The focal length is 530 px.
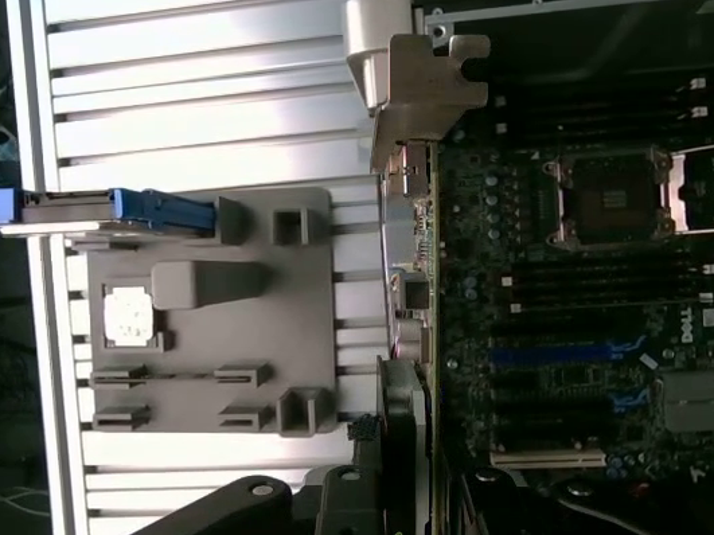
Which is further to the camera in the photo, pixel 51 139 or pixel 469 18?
pixel 51 139

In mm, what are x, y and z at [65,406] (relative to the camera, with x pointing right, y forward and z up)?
(-267, 490, -128)

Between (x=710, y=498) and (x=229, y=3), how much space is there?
54.4cm

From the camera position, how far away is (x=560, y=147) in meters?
0.40

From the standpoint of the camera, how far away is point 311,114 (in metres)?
0.45

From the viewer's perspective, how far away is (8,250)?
55.86 inches

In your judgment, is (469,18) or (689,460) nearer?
(469,18)

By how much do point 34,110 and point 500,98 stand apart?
413 millimetres

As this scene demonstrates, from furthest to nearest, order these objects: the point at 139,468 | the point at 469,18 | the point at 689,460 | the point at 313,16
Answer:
1. the point at 139,468
2. the point at 313,16
3. the point at 689,460
4. the point at 469,18

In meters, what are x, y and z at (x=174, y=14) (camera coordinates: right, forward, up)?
(-0.159, 0.470, 0.221)

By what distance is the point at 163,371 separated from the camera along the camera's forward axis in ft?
1.54

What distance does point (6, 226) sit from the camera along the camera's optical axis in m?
0.33

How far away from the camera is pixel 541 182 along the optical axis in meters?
0.41

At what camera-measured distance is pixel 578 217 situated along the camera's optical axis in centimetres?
40.1

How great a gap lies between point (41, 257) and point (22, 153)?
0.315ft

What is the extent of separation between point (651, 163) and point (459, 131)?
5.83 inches

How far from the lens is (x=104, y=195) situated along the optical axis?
31.4cm

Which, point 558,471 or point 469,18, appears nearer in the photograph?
point 469,18

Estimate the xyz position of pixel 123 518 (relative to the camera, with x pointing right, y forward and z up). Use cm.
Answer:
(-21.4, 48.6, -23.0)

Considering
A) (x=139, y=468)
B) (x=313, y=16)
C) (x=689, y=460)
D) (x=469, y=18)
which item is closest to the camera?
(x=469, y=18)

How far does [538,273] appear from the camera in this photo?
40.6cm

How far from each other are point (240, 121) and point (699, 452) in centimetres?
46.0

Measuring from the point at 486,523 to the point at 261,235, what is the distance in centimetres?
39.0
